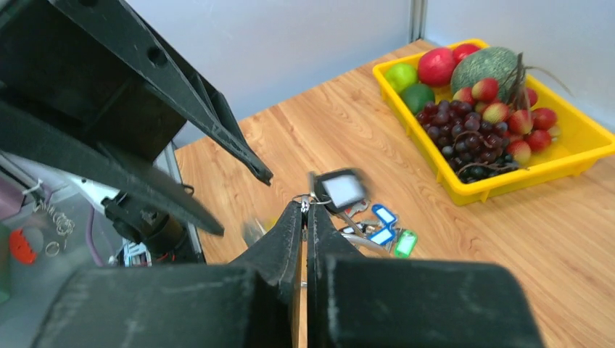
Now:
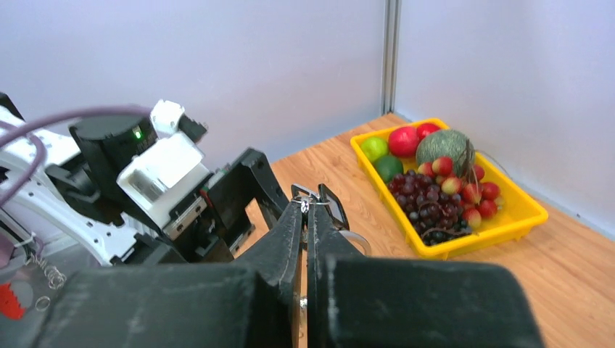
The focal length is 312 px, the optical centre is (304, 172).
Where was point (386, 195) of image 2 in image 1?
[414, 128]
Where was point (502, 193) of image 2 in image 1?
[560, 121]
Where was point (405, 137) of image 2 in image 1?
[438, 61]
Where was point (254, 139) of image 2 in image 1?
[264, 74]
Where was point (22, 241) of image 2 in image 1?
[29, 188]
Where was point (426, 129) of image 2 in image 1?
[463, 51]
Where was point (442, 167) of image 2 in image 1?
[484, 91]
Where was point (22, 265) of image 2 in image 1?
[31, 212]
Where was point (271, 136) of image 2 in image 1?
[282, 70]
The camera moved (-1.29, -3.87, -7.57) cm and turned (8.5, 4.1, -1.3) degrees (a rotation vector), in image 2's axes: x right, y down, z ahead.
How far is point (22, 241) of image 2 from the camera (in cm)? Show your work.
In image 1: (29, 188)
Lens distortion: small
Corrected for the turn = (29, 188) rotated by (-8.5, -4.1, 1.3) degrees = (-20, 231)
Shift in x = -20 - 22 = -42 px
Pixels from centre = -20 - 304 = -324 px
Depth = (focal length * move right - pixels from centre * move ahead) / shift = (312 * (-1.29) - (-324) * (-7.57)) / (-42) = (-402.48 - 2452.68) / (-42) = -2855.16 / (-42) = 68.0 cm
